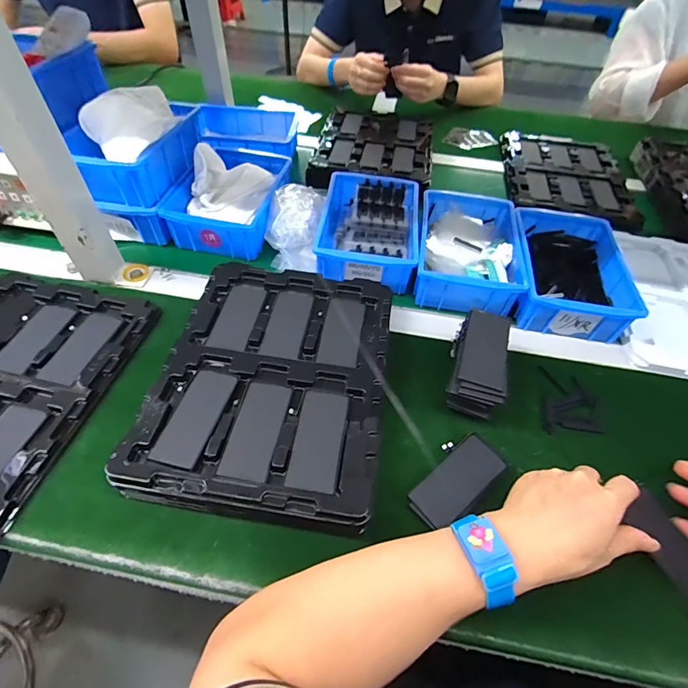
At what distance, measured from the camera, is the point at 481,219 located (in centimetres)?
60.2

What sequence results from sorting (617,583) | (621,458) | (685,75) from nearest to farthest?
(617,583) < (621,458) < (685,75)

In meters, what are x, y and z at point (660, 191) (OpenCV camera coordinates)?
(0.580, -0.280, 0.723)

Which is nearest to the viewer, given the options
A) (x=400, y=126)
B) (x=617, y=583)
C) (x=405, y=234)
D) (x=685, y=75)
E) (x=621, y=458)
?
(x=617, y=583)

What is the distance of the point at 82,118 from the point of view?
51.8 centimetres

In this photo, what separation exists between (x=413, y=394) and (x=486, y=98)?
0.91 m

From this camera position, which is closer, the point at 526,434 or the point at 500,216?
the point at 526,434

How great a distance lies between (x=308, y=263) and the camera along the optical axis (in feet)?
1.87

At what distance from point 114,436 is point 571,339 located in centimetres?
53.8

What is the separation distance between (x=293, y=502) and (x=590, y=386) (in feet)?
1.18

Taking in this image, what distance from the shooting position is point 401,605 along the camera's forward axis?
264mm

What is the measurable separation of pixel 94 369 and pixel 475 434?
410 millimetres

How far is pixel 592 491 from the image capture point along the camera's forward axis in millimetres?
307

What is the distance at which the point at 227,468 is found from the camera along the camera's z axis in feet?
1.10

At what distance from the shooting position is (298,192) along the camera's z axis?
1.839 ft

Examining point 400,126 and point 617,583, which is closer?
point 617,583

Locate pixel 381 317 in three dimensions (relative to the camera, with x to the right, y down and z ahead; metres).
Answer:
(0.042, -0.030, 0.451)

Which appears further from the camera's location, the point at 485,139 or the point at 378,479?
the point at 485,139

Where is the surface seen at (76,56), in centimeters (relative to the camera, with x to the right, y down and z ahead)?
(-38.5, -41.5, 56.8)

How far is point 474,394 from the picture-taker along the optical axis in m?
0.39

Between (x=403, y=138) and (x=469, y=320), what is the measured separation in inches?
22.33

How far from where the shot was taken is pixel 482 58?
1.04 metres

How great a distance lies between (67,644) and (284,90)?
1.39 meters
